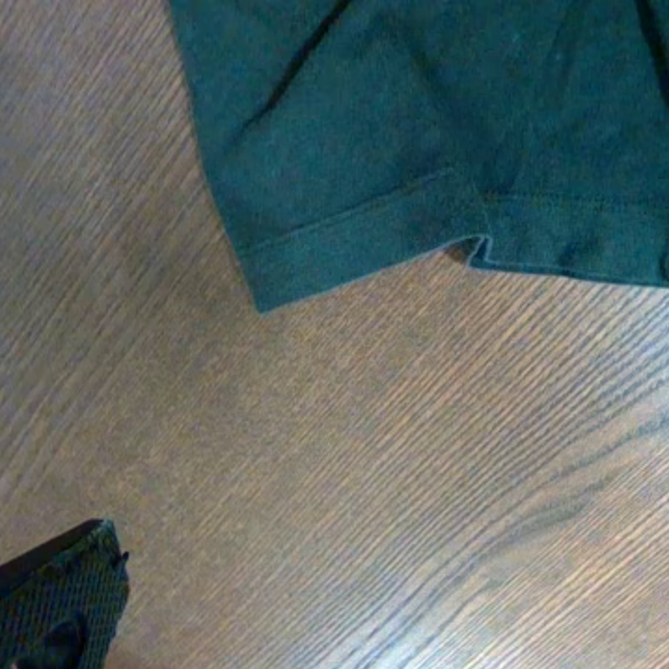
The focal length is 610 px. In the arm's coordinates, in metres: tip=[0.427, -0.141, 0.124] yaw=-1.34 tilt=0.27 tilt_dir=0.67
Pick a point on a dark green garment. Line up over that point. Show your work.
Dark green garment: at (602, 138)
Spot straight below the gripper: (447, 362)
Offset right in the picture ≈ 0.049 m
Offset up in the picture ≈ 0.079 m
Picture right, in the arm's axes = (cos(yaw), sin(yaw)) = (cos(-1.34), sin(-1.34)) = (0.229, -0.973)
Picture up, in the arm's axes = (-sin(yaw), cos(yaw)) = (0.973, 0.229)
Move = offset right · picture right + offset up · picture up = 0.049 · (0.229, -0.973) + 0.079 · (0.973, 0.229) = (0.088, -0.030) m
Goal = tip + move = (0.427, -0.141) + (0.088, -0.030) = (0.515, -0.171) m
Distance to move = √(0.088² + (-0.030)²) = 0.093 m
Lined up before the move (within 0.02 m)? 0.093 ≥ 0.02, so no
